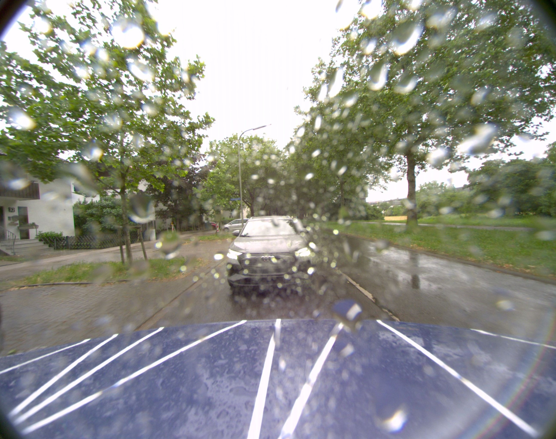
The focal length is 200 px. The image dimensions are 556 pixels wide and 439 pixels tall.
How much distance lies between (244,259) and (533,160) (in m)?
31.6

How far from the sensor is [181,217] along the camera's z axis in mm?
21910

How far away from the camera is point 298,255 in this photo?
12.9ft

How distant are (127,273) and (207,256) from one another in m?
3.25

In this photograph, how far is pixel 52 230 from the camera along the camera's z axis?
551 inches

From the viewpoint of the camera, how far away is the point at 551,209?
17863mm

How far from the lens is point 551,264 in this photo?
15.8 feet

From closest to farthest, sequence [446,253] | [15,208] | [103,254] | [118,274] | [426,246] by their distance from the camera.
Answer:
[118,274], [446,253], [426,246], [103,254], [15,208]

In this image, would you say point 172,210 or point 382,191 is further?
point 382,191

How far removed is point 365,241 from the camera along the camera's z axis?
12284 millimetres

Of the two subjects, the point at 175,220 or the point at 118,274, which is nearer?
the point at 118,274

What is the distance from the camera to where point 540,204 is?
1912 cm

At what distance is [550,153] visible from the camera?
34.7 meters

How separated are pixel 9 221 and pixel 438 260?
22334 mm

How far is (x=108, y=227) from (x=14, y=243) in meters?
4.10

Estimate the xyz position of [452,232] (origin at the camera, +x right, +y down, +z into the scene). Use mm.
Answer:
(9984, 613, 11207)

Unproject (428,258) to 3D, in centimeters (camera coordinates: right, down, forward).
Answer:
(541, 133, 706)

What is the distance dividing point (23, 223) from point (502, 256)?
24.1 metres

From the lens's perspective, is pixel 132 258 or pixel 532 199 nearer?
pixel 132 258

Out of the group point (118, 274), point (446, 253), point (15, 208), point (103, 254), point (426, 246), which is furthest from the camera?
point (15, 208)

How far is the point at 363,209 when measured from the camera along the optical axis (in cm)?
5088

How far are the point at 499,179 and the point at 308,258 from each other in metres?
31.5

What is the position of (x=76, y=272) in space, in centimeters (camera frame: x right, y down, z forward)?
(-679, 170, 653)
